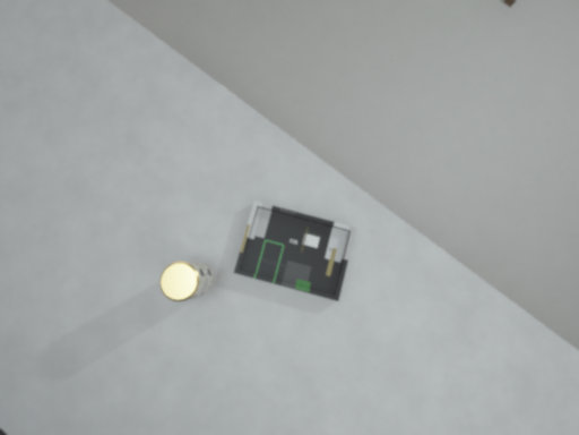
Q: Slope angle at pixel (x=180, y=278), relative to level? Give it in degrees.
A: About 0°.
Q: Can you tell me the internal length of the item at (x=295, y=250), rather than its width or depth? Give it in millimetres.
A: About 193 millimeters.
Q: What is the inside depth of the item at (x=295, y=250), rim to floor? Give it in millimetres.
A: About 14 millimeters.
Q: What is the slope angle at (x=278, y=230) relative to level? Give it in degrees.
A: About 0°.
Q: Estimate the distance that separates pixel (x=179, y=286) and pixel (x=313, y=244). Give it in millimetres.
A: About 270 millimeters.
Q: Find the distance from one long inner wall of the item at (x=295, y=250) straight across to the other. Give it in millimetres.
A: About 131 millimeters.
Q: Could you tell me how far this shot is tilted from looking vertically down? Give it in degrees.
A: About 8°.
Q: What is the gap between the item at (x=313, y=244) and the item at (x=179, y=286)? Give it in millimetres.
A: About 43 millimeters.
